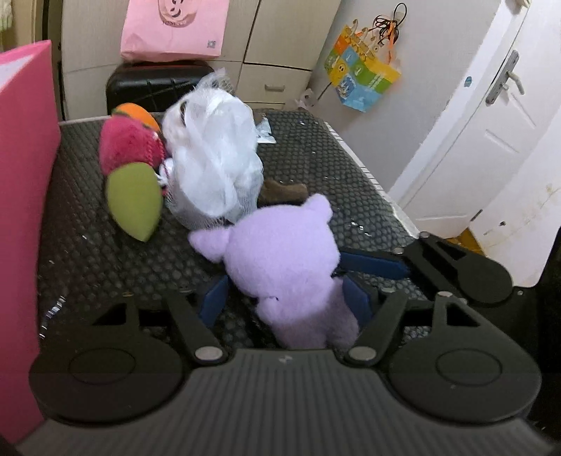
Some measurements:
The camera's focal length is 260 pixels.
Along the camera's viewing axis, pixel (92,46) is 21.3 inches out.
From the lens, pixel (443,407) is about 1.4 inches away.
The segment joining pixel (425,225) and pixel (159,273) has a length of 48.3 inches.
